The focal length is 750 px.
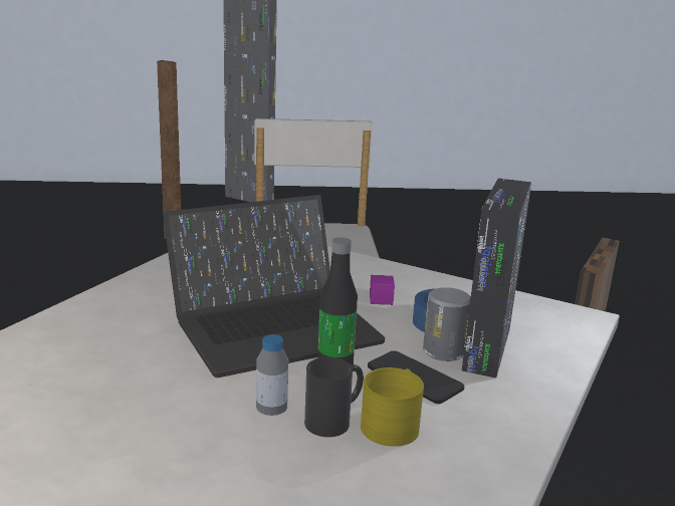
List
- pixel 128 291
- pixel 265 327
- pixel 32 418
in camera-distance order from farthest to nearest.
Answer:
pixel 128 291, pixel 265 327, pixel 32 418

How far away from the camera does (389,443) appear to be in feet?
3.488

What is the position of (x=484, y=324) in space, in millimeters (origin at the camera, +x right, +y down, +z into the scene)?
(239, 117, 1229)

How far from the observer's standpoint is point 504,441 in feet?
3.582

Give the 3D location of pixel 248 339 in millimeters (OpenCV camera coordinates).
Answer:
(-157, 153, 1309)

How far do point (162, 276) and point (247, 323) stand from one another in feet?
1.003

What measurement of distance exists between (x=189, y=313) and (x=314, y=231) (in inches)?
11.92

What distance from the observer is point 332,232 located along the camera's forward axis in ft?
8.929

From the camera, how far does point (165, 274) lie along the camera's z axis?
5.196 ft

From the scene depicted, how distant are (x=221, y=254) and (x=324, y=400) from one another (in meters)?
0.462

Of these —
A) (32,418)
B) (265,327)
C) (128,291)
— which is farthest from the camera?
(128,291)

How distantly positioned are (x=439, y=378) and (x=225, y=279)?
452 millimetres

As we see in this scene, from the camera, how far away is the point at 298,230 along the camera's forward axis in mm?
1486

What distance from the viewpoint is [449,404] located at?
117.5 centimetres

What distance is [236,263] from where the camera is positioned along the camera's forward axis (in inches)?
56.20

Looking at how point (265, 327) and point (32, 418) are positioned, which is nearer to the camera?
point (32, 418)

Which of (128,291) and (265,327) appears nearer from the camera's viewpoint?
(265,327)

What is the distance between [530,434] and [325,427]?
304mm

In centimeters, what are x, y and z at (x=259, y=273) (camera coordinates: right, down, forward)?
(-15.2, 4.0, 144.8)

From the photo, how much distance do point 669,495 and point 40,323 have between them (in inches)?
70.30

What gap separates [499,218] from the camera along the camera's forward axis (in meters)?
1.161

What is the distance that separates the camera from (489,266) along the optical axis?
119.2cm
